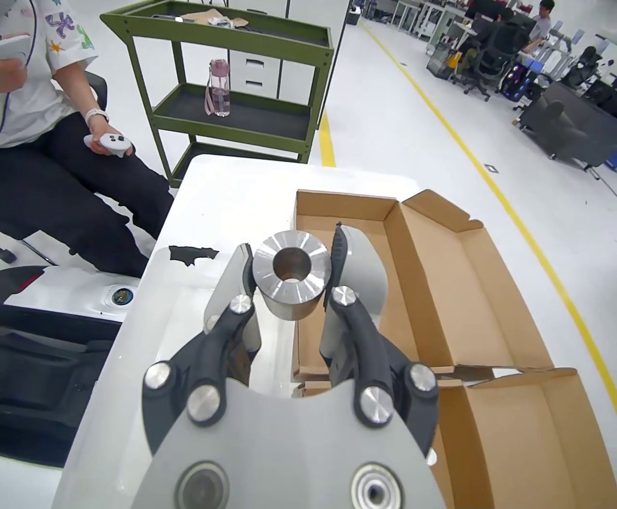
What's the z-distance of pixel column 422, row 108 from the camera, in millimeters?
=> 2369 millimeters.
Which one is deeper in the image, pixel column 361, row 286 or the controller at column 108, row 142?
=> The controller at column 108, row 142.
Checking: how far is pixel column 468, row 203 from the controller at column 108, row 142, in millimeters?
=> 1925 millimeters.
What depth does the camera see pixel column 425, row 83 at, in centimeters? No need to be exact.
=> 289 centimeters.
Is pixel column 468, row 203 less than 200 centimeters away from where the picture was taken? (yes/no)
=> Yes.
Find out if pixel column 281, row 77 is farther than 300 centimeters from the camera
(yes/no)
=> No.
